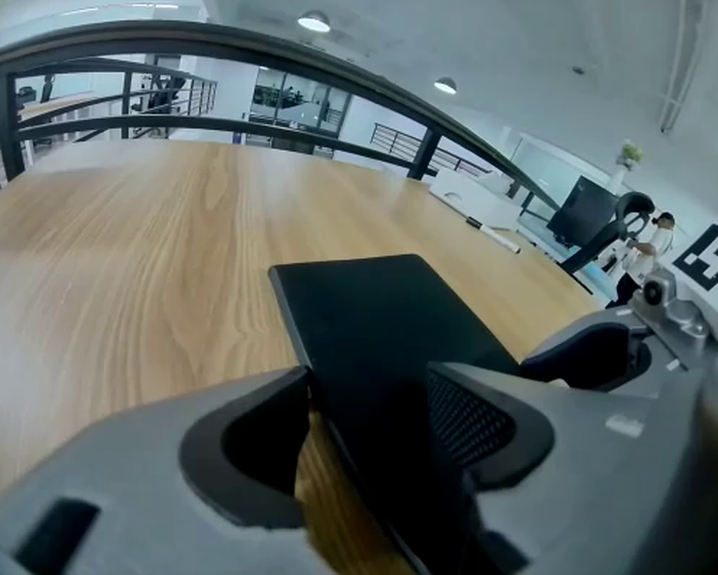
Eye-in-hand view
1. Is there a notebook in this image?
yes
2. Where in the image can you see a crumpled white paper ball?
no crumpled white paper ball in this image
